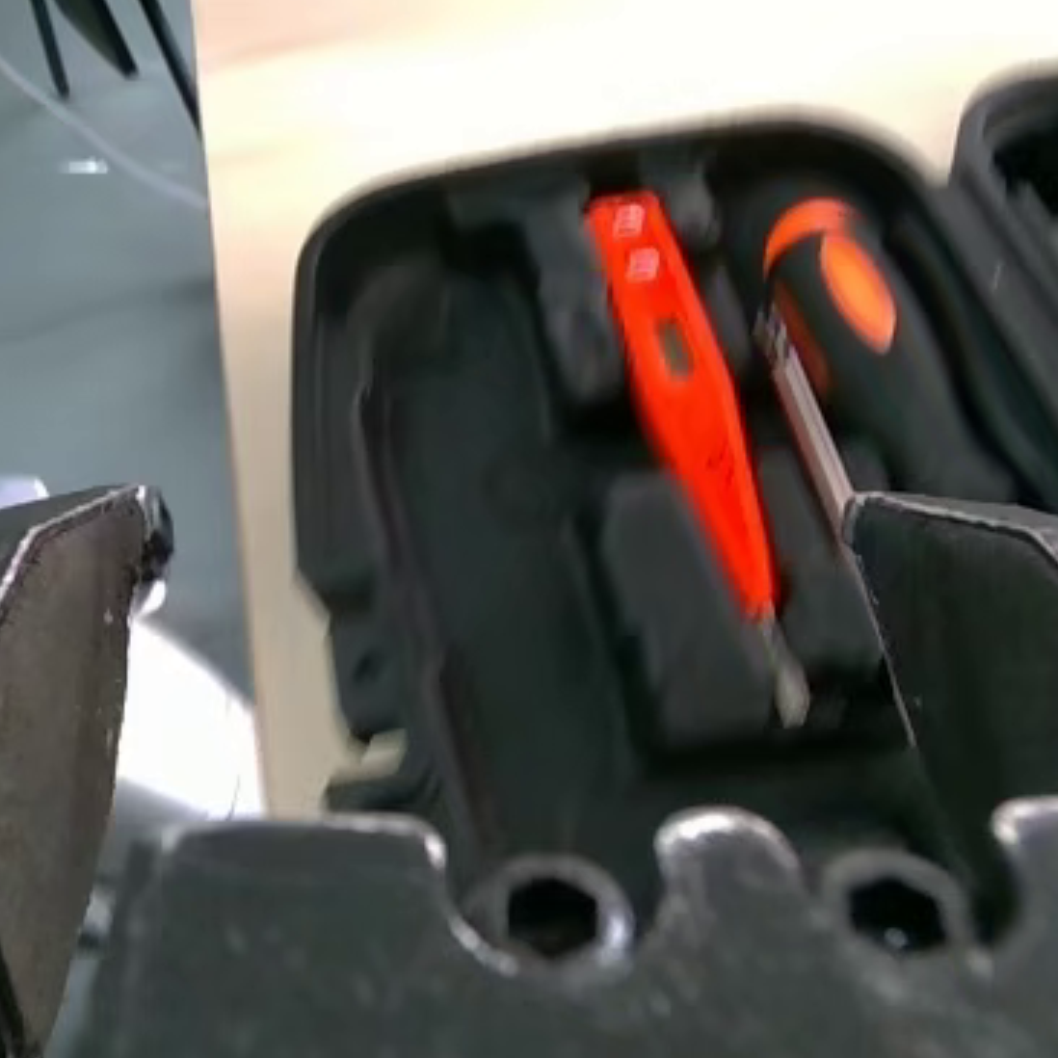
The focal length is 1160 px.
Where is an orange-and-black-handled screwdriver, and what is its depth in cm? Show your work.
Position in the image: (686, 403)
Edge pixels: (672, 470), (747, 442)
Apparent span = sqrt((747 - 672)**2 + (470 - 442)**2) = 80 px
Real span ~ 1.5 cm
Depth = focal length * real span / apparent span = 1160 * 1.5 / 80 = 21.8 cm
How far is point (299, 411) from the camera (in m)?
0.22
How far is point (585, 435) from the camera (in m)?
0.24
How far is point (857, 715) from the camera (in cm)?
19.1
